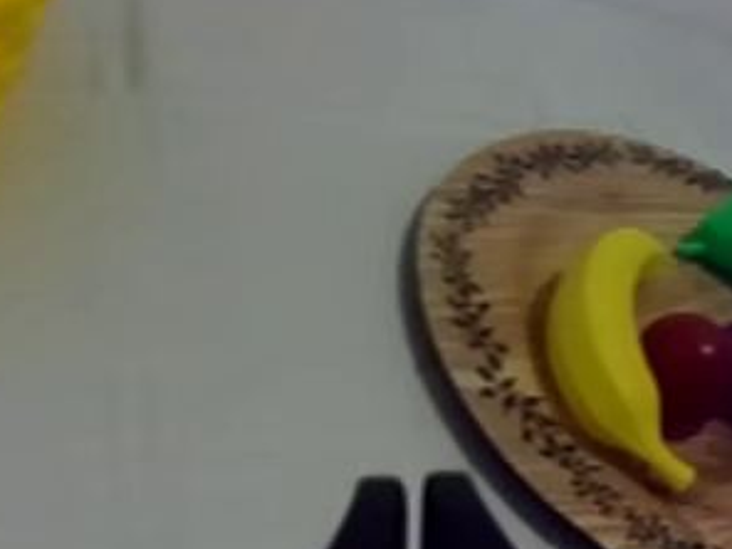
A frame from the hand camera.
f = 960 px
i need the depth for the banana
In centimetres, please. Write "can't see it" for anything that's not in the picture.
38.2

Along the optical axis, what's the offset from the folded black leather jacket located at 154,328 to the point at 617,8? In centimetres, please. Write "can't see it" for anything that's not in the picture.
can't see it

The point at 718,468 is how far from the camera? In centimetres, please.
40.2

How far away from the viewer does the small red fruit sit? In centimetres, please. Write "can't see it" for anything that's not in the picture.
39.2

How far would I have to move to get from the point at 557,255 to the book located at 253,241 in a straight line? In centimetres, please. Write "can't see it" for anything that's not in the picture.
can't see it

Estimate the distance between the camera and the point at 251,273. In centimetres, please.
41.5

